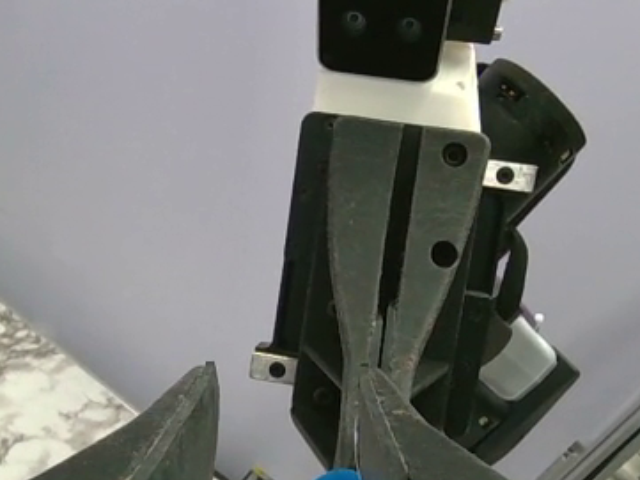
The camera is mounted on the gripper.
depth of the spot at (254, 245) Looks like 0.85 meters.
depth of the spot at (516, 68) Looks like 0.30 meters.
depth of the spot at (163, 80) Looks like 0.84 meters.
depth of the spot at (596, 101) Looks like 0.72 meters.
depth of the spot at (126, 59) Looks like 0.84 meters.
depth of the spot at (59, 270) Looks like 0.92 meters.
